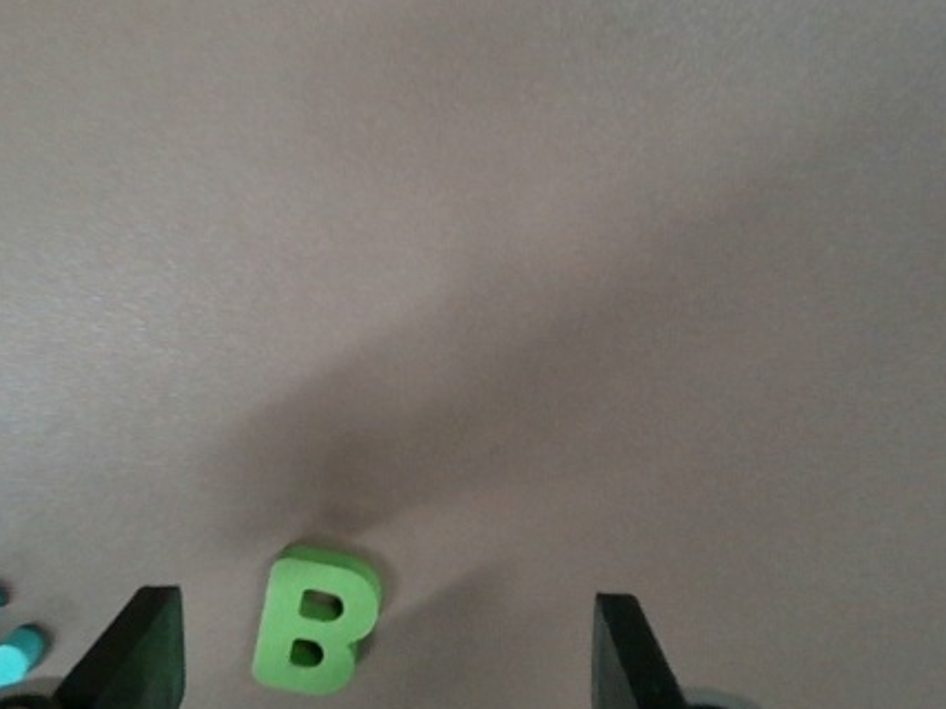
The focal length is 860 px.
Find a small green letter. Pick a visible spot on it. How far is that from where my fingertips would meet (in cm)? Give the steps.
Where the fingertips would meet: pixel (387, 646), depth ≈ 16.4 cm
Small green letter: pixel (324, 594), depth ≈ 19.6 cm
Ahead = object depth - fingertip depth = 19.6 - 16.4 = 3.2 cm
Right of the fingertips ≈ -1.6 cm
Down from the fingertips ≈ 0.0 cm
Distance = √(ahead² + right² + down²) = √(3.2² + (-1.6)² + 0.0²) = 3.6 cm
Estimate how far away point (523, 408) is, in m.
0.19
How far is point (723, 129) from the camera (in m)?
0.18
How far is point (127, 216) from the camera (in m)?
0.18
